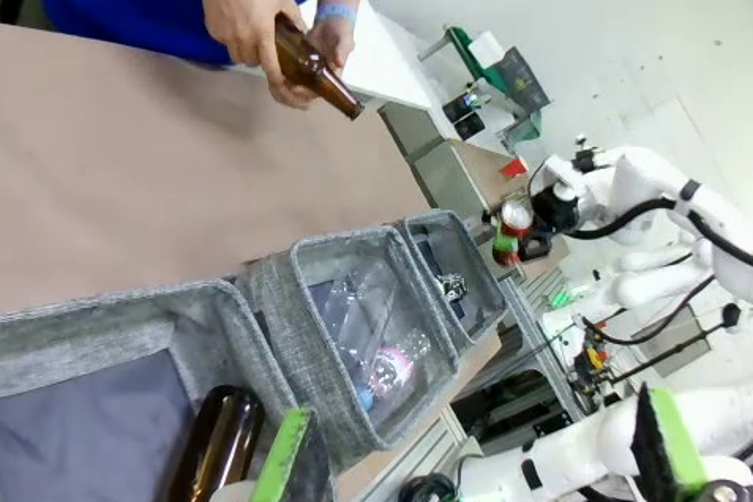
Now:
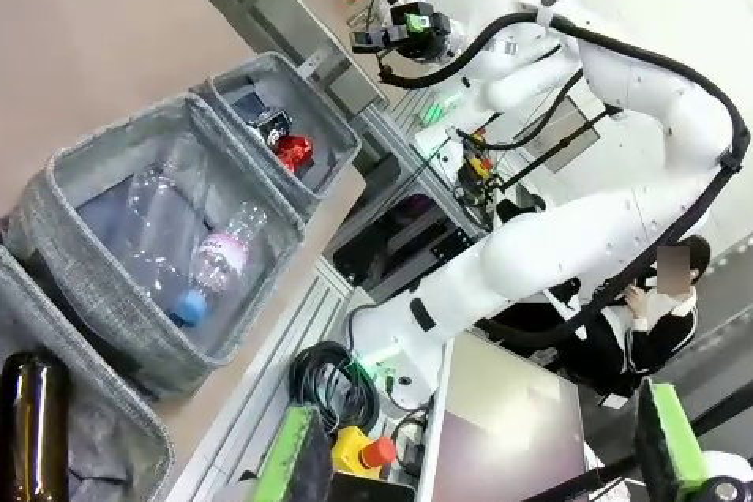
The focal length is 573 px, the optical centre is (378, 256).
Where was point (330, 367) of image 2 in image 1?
[435, 498]
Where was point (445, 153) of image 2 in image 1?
[567, 338]
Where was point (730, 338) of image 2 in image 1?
out of view
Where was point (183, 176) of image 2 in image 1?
[369, 294]
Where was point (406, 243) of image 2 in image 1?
[506, 418]
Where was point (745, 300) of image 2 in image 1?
out of view
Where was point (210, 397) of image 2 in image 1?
[352, 481]
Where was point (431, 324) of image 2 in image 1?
[538, 484]
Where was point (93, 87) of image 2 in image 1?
[305, 197]
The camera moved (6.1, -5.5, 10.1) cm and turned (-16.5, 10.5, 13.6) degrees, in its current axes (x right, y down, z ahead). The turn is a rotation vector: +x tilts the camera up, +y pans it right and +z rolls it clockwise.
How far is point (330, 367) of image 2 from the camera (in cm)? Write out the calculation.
Match in image 1: (435, 498)
Lens distortion: too large to triangulate
Estimated depth ≈ 89.2 cm
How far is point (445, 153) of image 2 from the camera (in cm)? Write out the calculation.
Match in image 1: (567, 338)
Lens distortion: too large to triangulate
Estimated depth ≈ 192.5 cm
